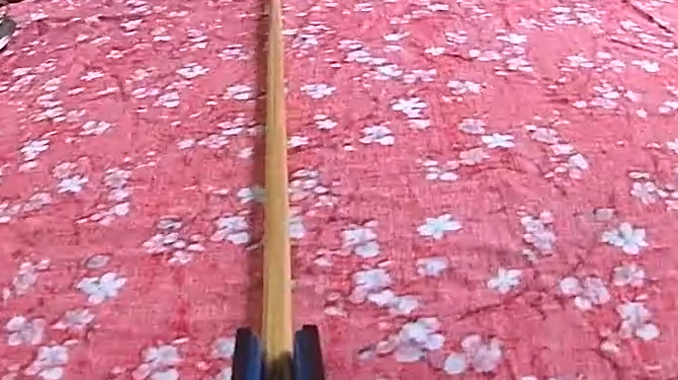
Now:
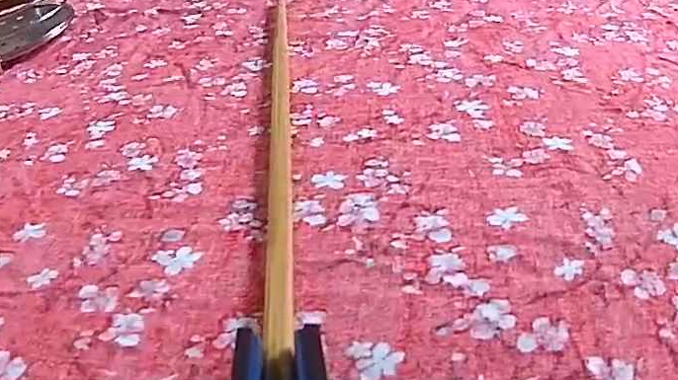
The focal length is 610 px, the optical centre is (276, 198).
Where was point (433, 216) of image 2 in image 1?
[361, 229]
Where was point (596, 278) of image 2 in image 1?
[533, 289]
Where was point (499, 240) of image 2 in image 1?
[430, 252]
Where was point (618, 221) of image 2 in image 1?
[559, 224]
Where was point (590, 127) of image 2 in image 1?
[534, 121]
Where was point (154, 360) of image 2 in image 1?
out of view
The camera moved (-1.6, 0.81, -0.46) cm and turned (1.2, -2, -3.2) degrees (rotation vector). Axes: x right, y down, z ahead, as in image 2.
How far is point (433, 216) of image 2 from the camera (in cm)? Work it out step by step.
In image 1: (361, 229)
Lens distortion: small
With the camera's turn undone = (361, 229) rotated by (-1.2, 2, 3.2) degrees = (381, 247)
Shift in x = 381 - 433 = -52 px
Pixels from centre = 381 - 276 = 105 px
Depth = (focal length * move right - pixels from centre * move ahead) / shift = (610 * (-1.6) - 105 * (-0.46)) / (-52) = (-976 - (-48.3)) / (-52) = -927.7 / (-52) = 17.8 cm
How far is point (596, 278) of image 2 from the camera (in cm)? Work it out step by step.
In image 1: (533, 289)
Lens distortion: too large to triangulate
Depth by eye ~ 14.2 cm
